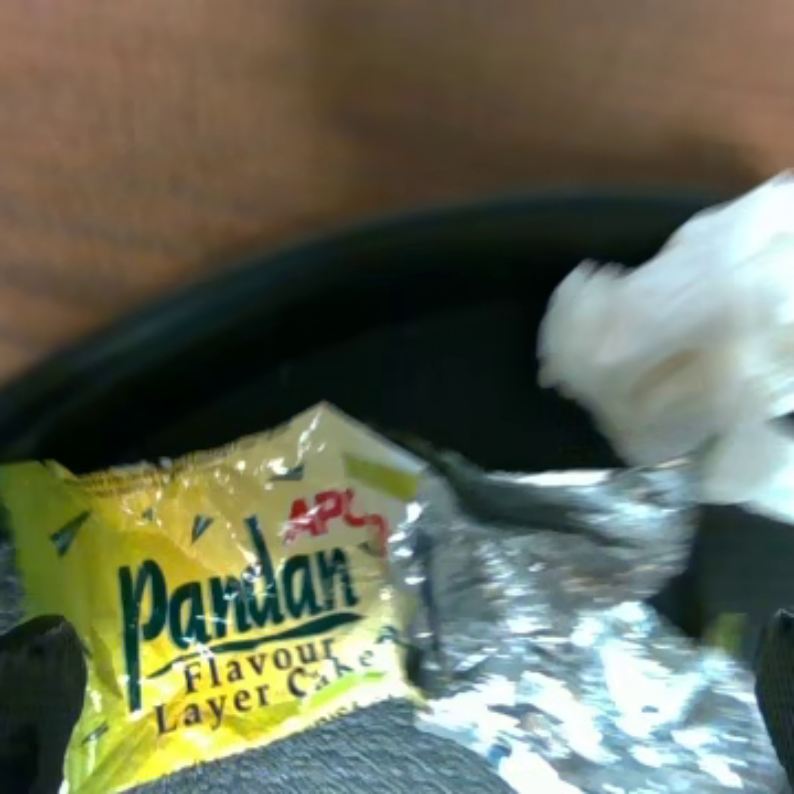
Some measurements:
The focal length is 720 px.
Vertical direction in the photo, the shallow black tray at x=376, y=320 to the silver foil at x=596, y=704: down.
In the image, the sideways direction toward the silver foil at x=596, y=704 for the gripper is right.
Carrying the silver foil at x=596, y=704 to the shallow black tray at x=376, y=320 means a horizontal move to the left in the frame.
